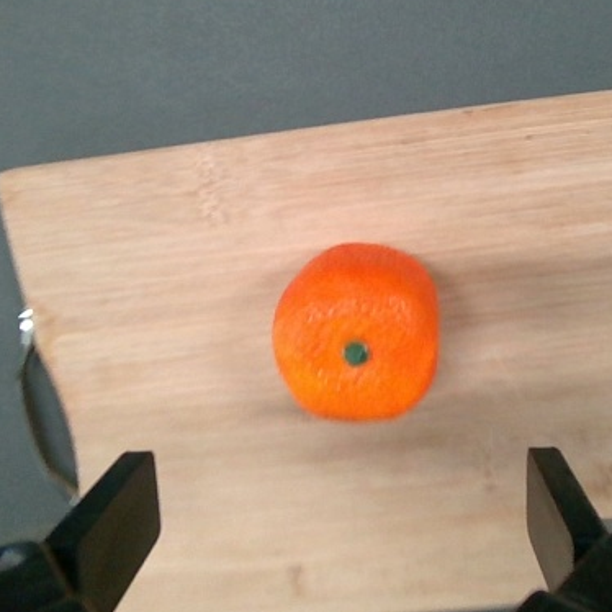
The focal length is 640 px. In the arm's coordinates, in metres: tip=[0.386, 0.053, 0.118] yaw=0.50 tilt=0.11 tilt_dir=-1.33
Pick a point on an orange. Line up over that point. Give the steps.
Orange: pixel (355, 318)
Where the gripper would land: (360, 391)
Offset right in the picture ~ -0.002 m
Offset up in the picture ~ 0.026 m
Picture right, in the arm's axes = (cos(yaw), sin(yaw)) = (cos(0.50), sin(0.50)) = (0.878, 0.479)
Picture up, in the arm's axes = (-sin(yaw), cos(yaw)) = (-0.479, 0.878)
Move = offset right * picture right + offset up * picture up = -0.002 * (0.878, 0.479) + 0.026 * (-0.479, 0.878) = (-0.014, 0.022) m
Target = tip + move = (0.386, 0.053) + (-0.014, 0.022) = (0.372, 0.075) m
Distance to move = sqrt((-0.014)**2 + 0.022**2) = 0.026 m
Lined up before moving (within 0.02 m)? 0.026 >= 0.02, so no
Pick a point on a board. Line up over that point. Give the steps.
Board: pixel (596, 234)
Where the gripper would land: (360, 391)
Offset right in the picture ~ 0.097 m
Offset up in the picture ~ 0.046 m
Picture right, in the arm's axes = (cos(yaw), sin(yaw)) = (cos(0.50), sin(0.50)) = (0.878, 0.479)
Picture up, in the arm's axes = (-sin(yaw), cos(yaw)) = (-0.479, 0.878)
Move = offset right * picture right + offset up * picture up = 0.097 * (0.878, 0.479) + 0.046 * (-0.479, 0.878) = (0.063, 0.087) m
Target = tip + move = (0.386, 0.053) + (0.063, 0.087) = (0.449, 0.140) m
Distance to move = sqrt(0.063**2 + 0.087**2) = 0.107 m
Lined up before moving (within 0.02 m)? 0.107 >= 0.02, so no
